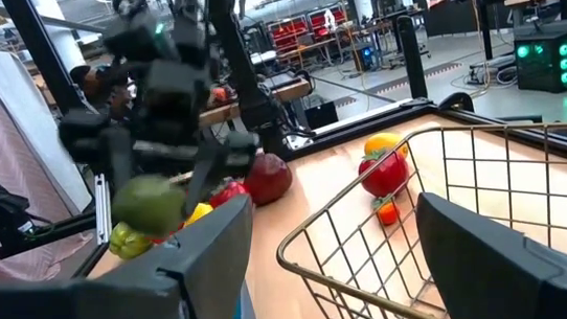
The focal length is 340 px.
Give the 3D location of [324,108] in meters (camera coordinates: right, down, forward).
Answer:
(0.313, -0.386, 2.524)

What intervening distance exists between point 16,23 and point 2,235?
0.420 meters

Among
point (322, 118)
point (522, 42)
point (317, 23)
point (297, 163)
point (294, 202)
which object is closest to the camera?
point (294, 202)

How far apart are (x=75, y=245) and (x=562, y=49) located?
14.835 feet

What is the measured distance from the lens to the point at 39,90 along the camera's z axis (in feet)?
10.959

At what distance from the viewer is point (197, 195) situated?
12.51 inches

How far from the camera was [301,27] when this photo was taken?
458.6 centimetres

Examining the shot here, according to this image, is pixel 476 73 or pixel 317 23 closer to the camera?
pixel 476 73

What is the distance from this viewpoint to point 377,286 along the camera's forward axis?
33.1cm

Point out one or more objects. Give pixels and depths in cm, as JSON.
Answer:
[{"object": "lime", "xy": [149, 204], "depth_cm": 28.6}]

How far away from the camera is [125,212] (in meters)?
0.286

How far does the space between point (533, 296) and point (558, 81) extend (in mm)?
3749

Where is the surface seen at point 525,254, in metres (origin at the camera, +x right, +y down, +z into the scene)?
(0.048, 0.019, 0.064)

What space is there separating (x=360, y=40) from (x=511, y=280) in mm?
5004

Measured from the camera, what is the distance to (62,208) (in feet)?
9.985

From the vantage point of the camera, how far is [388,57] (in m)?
4.686

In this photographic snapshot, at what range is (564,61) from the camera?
278.7 centimetres

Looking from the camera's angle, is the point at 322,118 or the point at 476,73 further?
the point at 476,73
